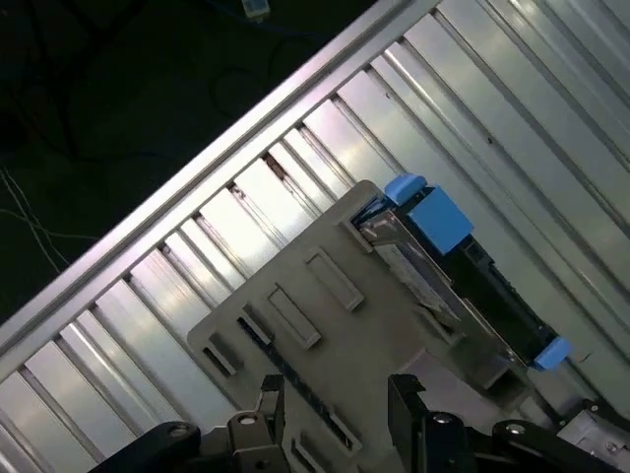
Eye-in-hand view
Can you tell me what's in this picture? A black two-fingered gripper is above a grey slotted plate on a ribbed metal table, with a black part with blue ends sitting at the plate's edge.
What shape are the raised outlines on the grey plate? They are narrow, elongated rectangles.
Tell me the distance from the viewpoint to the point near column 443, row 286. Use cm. 19.8 centimetres
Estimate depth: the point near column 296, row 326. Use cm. 32.2 centimetres
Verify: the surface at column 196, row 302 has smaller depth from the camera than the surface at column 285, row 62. yes
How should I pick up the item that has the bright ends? Grip it gently by its blue ends and lift it straight up.
